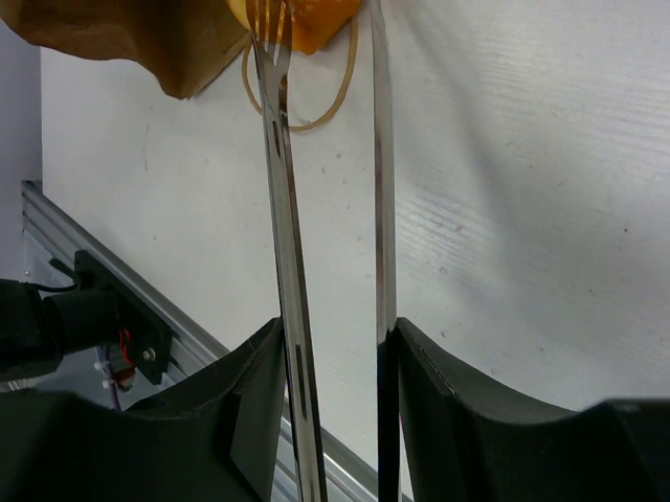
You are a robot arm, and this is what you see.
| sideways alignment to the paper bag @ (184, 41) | 12.3 centimetres left |
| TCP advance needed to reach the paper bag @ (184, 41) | 25.3 centimetres |
